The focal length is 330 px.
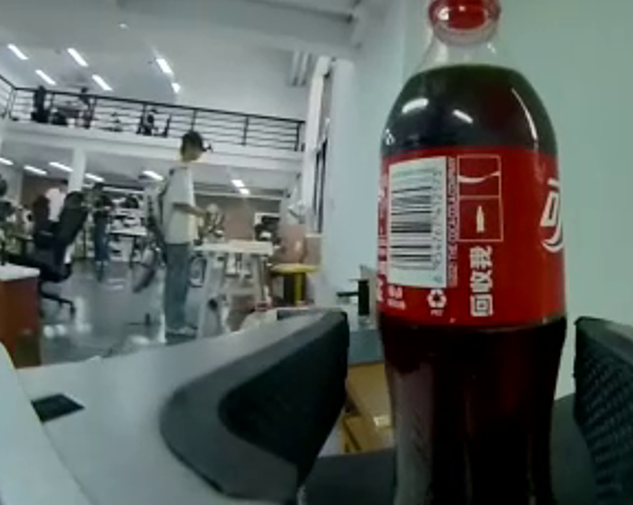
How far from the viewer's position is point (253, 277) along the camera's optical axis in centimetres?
330.2

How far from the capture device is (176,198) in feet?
9.43

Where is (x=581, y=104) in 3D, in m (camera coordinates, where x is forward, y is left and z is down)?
(0.634, -0.696, -0.374)

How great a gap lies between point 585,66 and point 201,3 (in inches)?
112.97

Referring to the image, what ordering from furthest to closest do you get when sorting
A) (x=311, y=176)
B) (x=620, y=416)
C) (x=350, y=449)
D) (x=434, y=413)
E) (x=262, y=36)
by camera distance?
(x=311, y=176) → (x=262, y=36) → (x=350, y=449) → (x=434, y=413) → (x=620, y=416)

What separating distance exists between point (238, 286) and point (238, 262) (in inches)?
9.64

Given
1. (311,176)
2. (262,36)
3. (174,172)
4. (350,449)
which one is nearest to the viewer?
(350,449)

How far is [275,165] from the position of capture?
446.2 centimetres

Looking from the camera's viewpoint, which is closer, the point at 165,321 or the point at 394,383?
the point at 394,383

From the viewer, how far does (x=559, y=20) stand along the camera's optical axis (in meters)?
0.65

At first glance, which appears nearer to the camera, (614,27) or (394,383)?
(394,383)

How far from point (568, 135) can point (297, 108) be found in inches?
157.47

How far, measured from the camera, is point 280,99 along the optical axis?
4364 mm

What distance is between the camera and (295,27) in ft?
7.94

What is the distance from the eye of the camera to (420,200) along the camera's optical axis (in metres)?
0.08

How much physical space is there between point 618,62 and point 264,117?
14.491ft

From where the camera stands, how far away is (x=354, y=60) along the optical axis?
251.5 centimetres

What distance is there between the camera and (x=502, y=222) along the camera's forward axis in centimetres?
7.3

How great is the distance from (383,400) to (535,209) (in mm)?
1103

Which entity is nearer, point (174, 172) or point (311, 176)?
point (174, 172)

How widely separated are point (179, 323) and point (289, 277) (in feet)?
3.54

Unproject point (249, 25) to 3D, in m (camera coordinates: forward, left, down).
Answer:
(2.404, 0.674, -1.740)

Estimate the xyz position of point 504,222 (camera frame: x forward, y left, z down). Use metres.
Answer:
(0.073, -0.045, -0.005)
